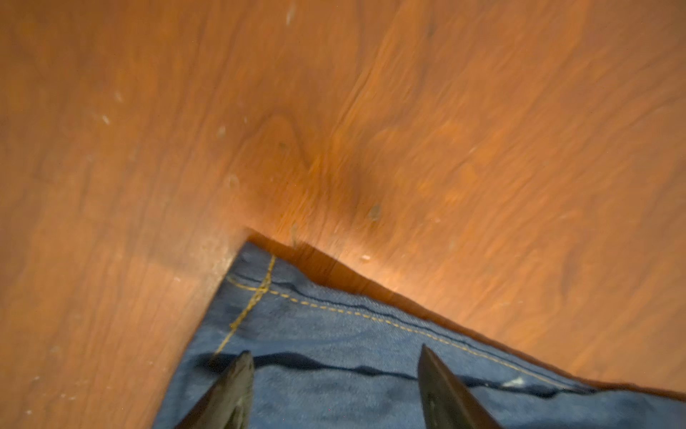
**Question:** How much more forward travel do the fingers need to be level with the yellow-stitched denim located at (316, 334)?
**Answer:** 2.2 cm forward.

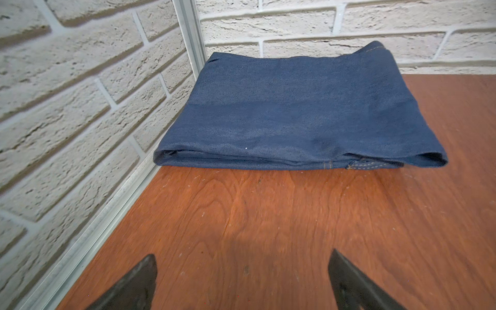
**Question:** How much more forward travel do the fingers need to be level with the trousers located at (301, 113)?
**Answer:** 20.0 cm forward.

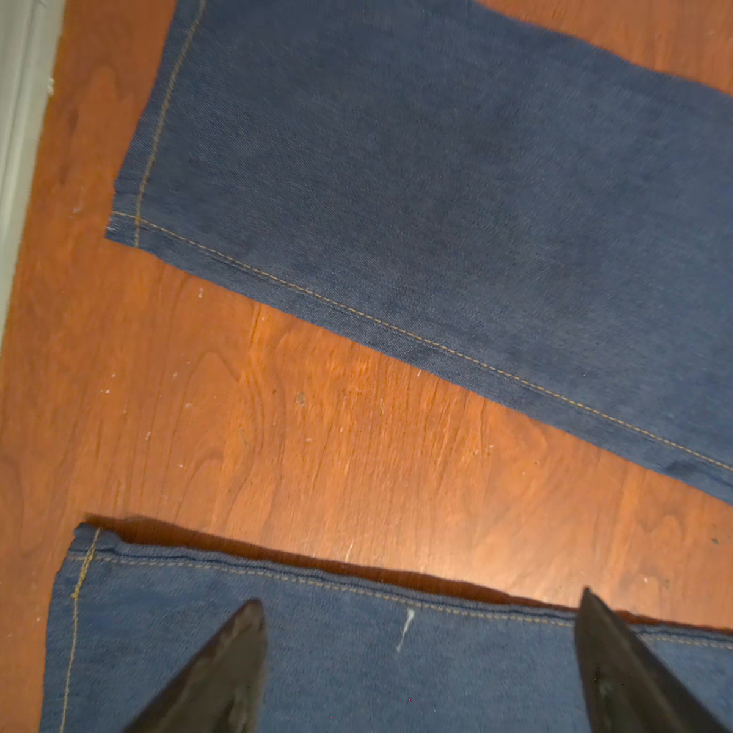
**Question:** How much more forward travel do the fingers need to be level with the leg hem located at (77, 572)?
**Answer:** 9.2 cm forward.

